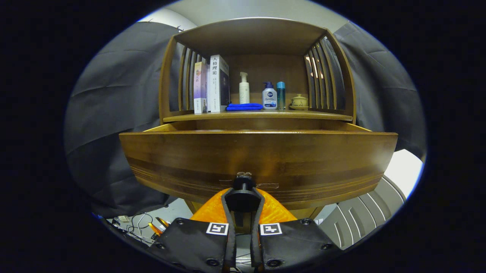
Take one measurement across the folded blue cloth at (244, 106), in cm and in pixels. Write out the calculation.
Physical span ≈ 13.6 cm
Endpoints: (226, 107), (263, 106)
Span in the image = sqrt((263 - 226)^2 + (107 - 106)^2) = 37 px
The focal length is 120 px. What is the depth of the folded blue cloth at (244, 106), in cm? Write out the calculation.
Distance from the camera = focal length * physical span / span in the image = 120 * 13.6 / 37 = 44.1 cm
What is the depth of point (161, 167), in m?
0.165
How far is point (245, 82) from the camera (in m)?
0.474
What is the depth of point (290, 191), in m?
0.156
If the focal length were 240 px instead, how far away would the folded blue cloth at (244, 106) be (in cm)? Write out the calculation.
Distance from the camera = focal length * physical span / span in the image = 240 * 13.6 / 37 = 88.2 cm
